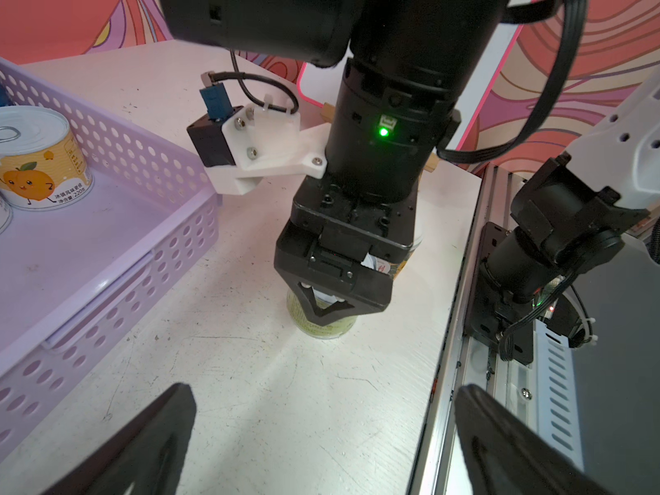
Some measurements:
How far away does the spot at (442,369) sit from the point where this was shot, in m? It's roughly 0.270 metres from the lens.
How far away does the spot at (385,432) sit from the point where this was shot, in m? It's roughly 0.222 metres from the lens.
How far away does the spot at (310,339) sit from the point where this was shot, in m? It's roughly 0.253 metres from the lens.
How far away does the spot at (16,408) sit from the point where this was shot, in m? It's roughly 0.149 metres from the lens.
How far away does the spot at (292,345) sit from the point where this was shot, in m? It's roughly 0.245 metres from the lens.
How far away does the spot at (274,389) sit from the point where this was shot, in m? It's roughly 0.221 metres from the lens.
